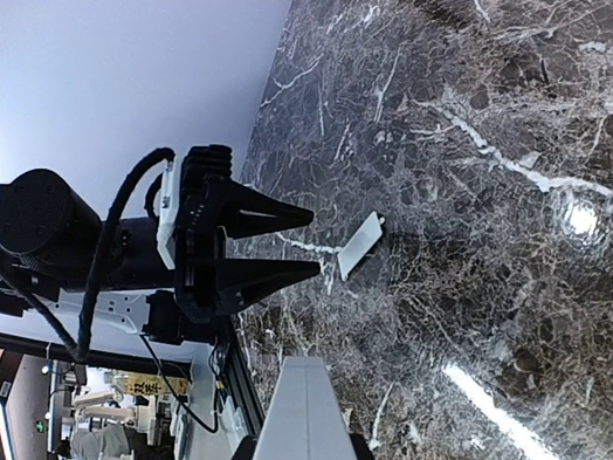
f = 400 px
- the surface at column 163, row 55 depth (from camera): 70.4 cm
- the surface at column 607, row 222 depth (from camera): 13.5 cm
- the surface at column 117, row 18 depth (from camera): 65.4 cm
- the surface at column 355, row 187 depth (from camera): 34.7 cm
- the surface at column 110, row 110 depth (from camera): 70.2 cm
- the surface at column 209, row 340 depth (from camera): 66.2 cm
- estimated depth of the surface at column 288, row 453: 7.1 cm
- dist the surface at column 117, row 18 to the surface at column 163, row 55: 12.7 cm
